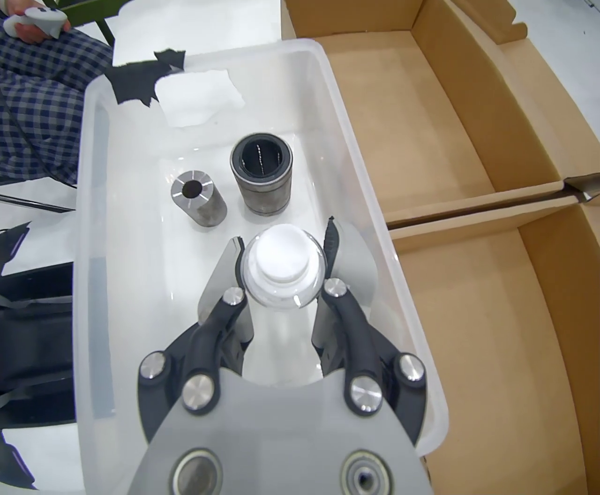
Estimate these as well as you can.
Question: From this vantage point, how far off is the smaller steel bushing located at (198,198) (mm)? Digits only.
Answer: 196

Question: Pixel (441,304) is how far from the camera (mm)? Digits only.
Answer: 219

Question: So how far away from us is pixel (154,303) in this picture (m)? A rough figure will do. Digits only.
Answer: 0.22

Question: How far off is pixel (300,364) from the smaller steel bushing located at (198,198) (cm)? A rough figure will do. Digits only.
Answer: 18

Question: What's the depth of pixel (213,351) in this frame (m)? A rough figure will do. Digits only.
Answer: 0.07

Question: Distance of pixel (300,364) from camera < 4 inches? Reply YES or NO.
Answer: NO.

